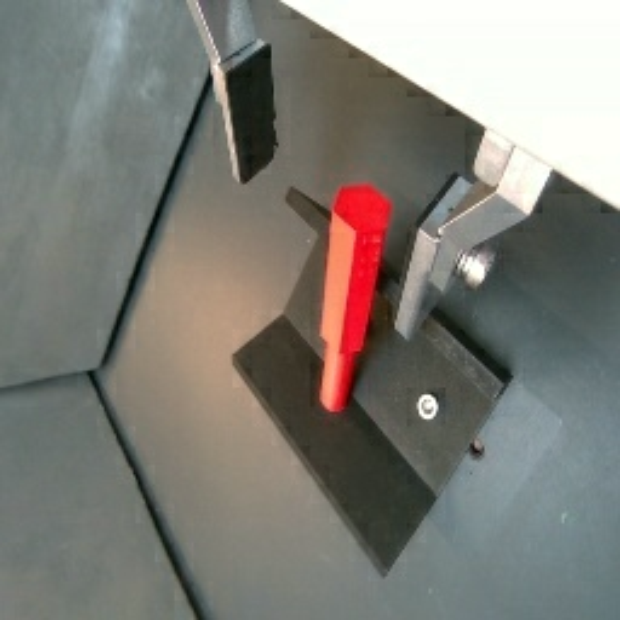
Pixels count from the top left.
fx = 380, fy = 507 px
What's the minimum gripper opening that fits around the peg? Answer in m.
Roughly 0.022 meters.

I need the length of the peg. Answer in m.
Roughly 0.101 meters.

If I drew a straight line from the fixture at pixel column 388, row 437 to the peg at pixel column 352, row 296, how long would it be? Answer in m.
Roughly 0.080 meters.

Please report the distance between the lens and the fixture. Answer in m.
Roughly 0.202 meters.

